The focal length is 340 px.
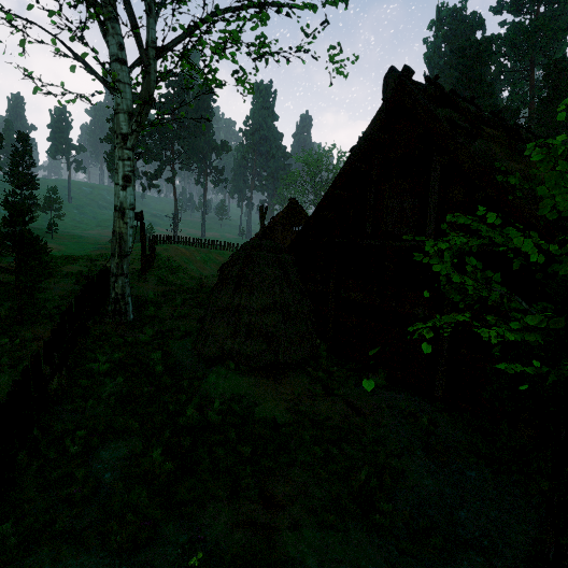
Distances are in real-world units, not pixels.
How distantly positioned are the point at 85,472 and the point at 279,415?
3307 millimetres

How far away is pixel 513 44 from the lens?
2399 inches

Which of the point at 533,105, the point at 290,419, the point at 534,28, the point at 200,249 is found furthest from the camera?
the point at 533,105

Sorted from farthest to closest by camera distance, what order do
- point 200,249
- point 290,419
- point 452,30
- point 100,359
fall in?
point 452,30, point 200,249, point 100,359, point 290,419

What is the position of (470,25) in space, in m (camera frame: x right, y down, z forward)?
(38.25, -53.01, 67.89)

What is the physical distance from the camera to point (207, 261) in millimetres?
43856

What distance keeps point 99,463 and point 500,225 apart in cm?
867

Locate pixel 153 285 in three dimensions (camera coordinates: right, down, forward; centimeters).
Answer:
(-685, 9, 1839)

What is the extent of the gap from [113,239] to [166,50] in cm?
589

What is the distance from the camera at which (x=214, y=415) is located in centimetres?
683

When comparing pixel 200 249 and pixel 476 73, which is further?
pixel 476 73

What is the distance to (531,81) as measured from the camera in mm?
63341

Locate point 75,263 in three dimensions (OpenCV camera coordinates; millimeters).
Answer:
(-14343, -1441, 24378)

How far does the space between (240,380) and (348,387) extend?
8.53ft

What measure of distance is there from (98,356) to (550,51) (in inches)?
3461

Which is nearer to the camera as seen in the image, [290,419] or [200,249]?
[290,419]

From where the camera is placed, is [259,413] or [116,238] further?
[116,238]

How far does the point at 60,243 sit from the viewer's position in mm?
47026

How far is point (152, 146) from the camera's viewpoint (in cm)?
7773

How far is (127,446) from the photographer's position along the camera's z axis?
6.12 m

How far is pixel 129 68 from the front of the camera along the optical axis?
1076 cm

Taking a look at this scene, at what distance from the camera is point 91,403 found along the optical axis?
7.06 m

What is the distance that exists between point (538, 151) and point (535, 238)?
4.53 feet
